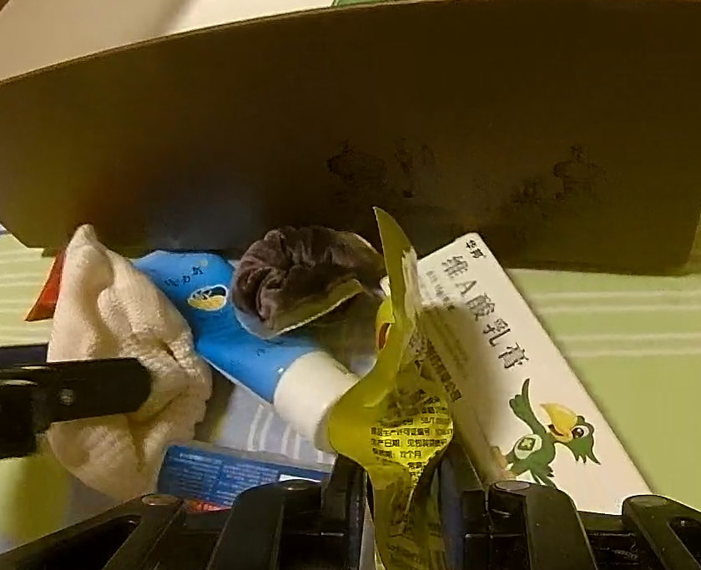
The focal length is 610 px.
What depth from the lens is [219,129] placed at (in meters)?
0.200

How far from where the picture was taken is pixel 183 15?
41.9 cm

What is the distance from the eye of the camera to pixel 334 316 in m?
0.245

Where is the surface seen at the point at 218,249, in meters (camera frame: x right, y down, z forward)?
(-0.059, -0.016, 0.276)

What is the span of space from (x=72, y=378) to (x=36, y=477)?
0.391ft

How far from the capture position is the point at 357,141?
0.625 ft

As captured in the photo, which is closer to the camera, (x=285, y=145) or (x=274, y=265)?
(x=285, y=145)

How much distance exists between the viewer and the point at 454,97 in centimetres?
16.5

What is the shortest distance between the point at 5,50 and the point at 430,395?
0.314 meters

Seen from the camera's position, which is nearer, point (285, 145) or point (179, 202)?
point (285, 145)

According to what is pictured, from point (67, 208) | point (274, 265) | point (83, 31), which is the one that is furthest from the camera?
point (83, 31)

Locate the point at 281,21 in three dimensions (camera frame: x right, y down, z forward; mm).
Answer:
(-19, -69, 153)

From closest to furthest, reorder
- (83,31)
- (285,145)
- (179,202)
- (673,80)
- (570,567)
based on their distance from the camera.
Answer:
1. (570,567)
2. (673,80)
3. (285,145)
4. (179,202)
5. (83,31)

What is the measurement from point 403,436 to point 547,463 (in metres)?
0.063

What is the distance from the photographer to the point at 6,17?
295 millimetres

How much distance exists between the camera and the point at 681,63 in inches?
5.18

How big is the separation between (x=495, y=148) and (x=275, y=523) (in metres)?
0.131

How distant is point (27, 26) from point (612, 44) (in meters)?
0.324

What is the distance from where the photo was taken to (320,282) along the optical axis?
218 mm

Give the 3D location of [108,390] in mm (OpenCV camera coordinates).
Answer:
(-76, 32, 184)

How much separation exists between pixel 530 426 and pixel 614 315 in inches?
2.47

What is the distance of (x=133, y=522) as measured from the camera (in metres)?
0.084
